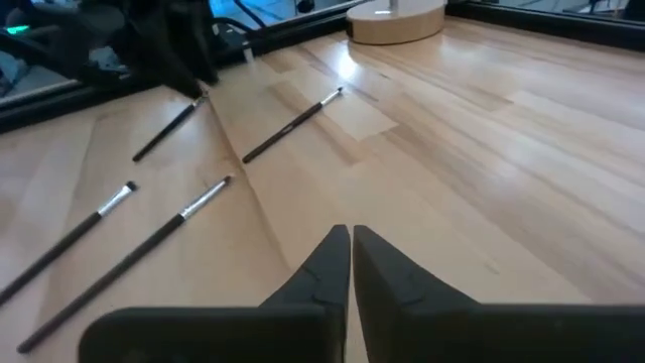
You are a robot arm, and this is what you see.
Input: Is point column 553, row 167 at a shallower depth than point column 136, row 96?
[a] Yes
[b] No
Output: a
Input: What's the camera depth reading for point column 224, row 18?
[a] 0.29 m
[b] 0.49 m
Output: b
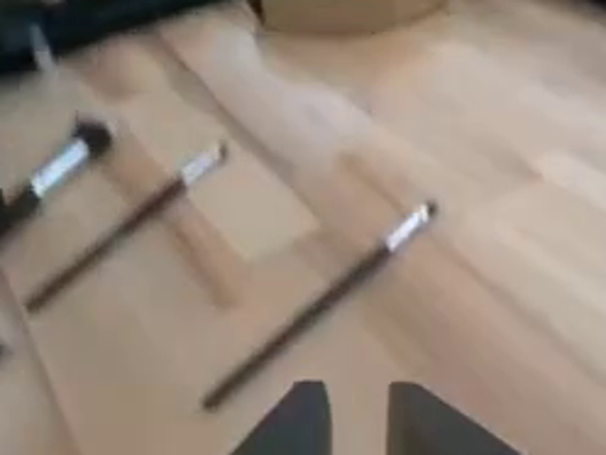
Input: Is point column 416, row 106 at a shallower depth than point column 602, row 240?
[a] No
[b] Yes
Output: a
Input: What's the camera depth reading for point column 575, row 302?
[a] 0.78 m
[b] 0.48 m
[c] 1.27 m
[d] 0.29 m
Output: d
